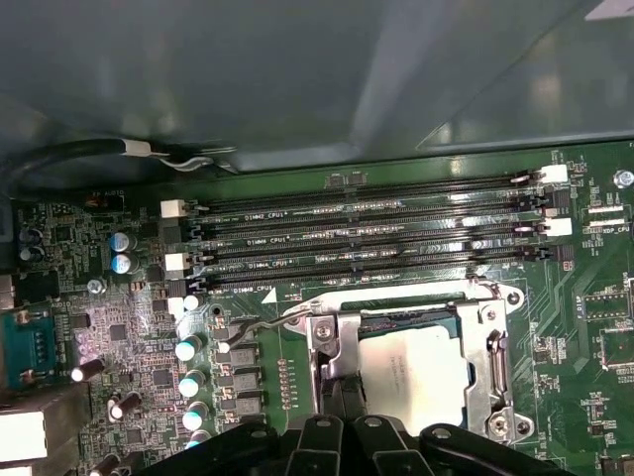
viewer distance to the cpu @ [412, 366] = 16.3cm.
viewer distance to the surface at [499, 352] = 16.4cm.
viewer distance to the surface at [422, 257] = 16.9cm.
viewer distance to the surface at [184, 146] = 13.6cm.
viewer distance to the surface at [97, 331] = 17.1cm.
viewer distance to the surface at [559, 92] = 10.5cm.
